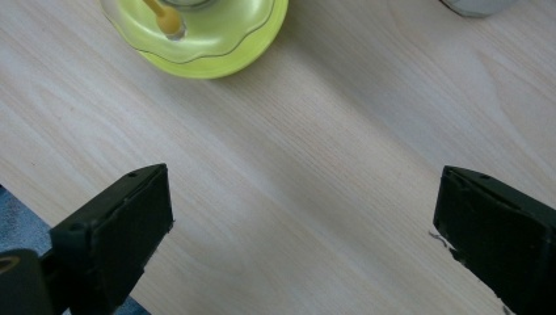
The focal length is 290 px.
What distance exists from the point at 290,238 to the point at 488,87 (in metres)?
0.151

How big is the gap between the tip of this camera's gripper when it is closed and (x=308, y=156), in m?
0.065

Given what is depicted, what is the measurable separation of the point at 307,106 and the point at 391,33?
6.7 cm

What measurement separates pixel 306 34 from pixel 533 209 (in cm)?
14.6

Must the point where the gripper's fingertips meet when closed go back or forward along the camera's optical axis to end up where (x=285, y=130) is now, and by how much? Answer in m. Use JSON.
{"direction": "forward", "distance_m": 0.064}

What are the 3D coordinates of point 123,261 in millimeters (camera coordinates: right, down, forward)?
(-37, 25, 68)

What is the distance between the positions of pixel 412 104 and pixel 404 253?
0.092 m

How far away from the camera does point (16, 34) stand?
18.2 centimetres

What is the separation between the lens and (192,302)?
18.3cm

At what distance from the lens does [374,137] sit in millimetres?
174

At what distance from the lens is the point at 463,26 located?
0.169 metres

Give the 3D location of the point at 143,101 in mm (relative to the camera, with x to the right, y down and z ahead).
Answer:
(-85, -35, 180)

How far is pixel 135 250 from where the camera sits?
0.240 feet

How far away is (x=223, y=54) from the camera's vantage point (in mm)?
141

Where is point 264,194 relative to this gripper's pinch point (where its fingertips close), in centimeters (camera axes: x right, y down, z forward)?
(-1.7, 1.7, 6.6)

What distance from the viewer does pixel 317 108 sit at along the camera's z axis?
0.574 feet

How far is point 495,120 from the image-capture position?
0.171 metres

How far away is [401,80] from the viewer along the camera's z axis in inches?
6.78

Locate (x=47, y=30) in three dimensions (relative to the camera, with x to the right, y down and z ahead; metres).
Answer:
(-0.147, -0.081, 0.181)

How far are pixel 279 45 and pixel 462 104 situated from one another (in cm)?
11.6

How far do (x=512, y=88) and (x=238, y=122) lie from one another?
0.547 feet

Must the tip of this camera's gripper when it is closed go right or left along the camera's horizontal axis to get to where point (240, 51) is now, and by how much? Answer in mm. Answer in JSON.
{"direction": "left", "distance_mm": 27}
